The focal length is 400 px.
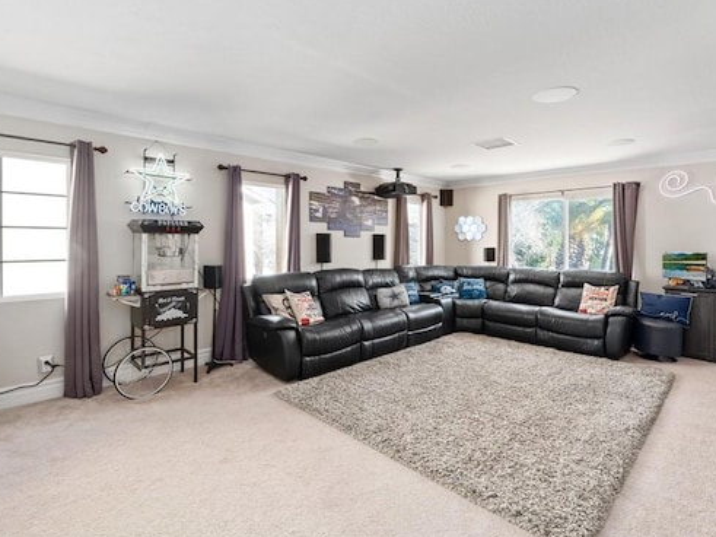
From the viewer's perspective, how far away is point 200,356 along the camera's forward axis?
431 centimetres

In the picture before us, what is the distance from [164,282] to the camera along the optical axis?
12.4 ft

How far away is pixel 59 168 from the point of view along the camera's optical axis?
358 cm

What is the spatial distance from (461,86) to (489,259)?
414 cm

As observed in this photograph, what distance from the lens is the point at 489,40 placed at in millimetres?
2126

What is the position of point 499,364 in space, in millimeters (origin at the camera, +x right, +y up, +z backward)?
(1514, -1013, -4169)

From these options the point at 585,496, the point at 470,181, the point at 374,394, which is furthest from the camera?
the point at 470,181

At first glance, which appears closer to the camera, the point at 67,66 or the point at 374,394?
the point at 67,66

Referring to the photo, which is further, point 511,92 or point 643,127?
point 643,127

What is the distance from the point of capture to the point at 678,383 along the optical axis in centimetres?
361

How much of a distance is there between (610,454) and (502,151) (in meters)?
3.47

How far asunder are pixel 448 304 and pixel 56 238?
448 cm

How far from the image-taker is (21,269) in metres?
3.46

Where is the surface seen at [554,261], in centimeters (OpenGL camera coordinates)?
(311, 11, -610)

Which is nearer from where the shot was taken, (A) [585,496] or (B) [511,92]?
(A) [585,496]

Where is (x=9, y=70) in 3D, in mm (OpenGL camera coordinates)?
(-2298, 1311, -2694)

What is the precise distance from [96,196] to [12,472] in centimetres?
225

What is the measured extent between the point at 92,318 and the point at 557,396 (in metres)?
4.03

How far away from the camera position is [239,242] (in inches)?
174

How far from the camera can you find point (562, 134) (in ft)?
13.0

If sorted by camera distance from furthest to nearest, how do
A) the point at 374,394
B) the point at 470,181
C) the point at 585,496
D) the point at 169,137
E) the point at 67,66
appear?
the point at 470,181 > the point at 169,137 > the point at 374,394 > the point at 67,66 > the point at 585,496

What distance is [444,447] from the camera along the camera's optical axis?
8.20ft

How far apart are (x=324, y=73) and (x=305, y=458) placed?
2461mm
